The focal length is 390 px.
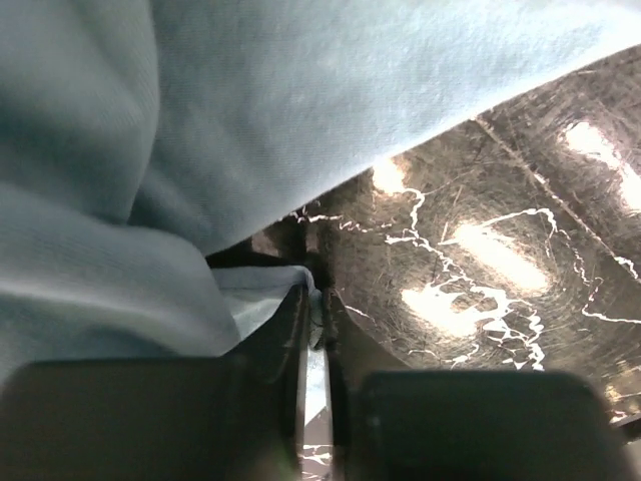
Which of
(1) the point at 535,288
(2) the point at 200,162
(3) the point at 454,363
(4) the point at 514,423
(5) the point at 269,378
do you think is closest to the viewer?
(4) the point at 514,423

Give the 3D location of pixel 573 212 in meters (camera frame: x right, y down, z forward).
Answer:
(0.087, -0.011, 0.133)

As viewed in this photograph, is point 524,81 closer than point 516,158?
Yes

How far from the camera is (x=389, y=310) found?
6.39 inches

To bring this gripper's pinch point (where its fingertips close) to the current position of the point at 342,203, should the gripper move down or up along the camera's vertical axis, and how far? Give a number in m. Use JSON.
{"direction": "up", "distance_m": 0.032}

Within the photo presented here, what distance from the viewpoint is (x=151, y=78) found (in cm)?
9.4

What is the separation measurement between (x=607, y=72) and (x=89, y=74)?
130mm

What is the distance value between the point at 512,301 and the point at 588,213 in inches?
1.85

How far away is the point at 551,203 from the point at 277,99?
0.317 ft

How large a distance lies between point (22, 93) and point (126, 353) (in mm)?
69

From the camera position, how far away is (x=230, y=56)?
9.2 centimetres

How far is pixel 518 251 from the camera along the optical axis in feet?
0.472

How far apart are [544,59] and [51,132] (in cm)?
11.6

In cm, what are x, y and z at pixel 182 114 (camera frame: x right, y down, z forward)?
(-3.6, -3.3, 10.1)

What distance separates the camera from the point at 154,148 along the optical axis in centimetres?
10.5

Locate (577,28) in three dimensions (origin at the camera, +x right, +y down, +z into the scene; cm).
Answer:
(5.8, -4.9, 8.7)

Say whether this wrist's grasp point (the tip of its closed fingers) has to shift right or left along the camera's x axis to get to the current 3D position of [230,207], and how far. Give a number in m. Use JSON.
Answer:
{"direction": "left", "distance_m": 0.025}

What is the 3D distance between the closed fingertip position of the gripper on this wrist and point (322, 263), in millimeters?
14

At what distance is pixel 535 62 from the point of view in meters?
0.091

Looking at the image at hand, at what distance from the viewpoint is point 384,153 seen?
0.106 m

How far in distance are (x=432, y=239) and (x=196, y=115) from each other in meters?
0.087

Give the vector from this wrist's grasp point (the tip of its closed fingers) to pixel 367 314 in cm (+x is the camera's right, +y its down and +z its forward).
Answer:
(2.1, 1.0, 1.4)

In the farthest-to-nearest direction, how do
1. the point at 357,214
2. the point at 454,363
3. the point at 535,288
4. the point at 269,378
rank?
the point at 454,363 → the point at 535,288 → the point at 357,214 → the point at 269,378

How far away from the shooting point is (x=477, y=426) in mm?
30

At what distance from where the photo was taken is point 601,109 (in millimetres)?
109

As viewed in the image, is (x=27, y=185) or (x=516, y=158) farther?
(x=516, y=158)

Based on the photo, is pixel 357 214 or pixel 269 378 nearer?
pixel 269 378
